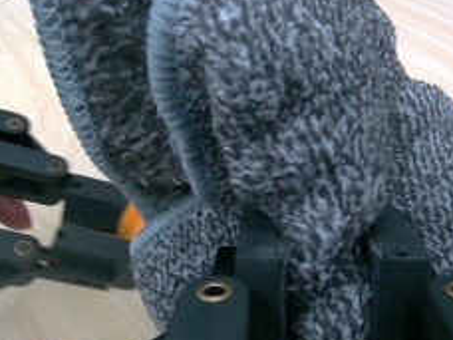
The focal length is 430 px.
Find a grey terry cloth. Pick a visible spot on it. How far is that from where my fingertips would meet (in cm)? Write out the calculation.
Where the fingertips would meet: at (309, 219), depth ≈ 11.2 cm
Grey terry cloth: at (322, 124), depth ≈ 7.3 cm
Forward = object depth − fingertip depth = 7.3 − 11.2 = -3.9 cm
Right of the fingertips ≈ -0.1 cm
Down from the fingertips ≈ -1.8 cm
Distance = √(forward² + right² + down²) = √((-3.9)² + (-0.1)² + (-1.8)²) = 4.3 cm
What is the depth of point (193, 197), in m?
0.089
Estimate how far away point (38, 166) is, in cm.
15.4
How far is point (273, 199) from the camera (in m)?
0.078
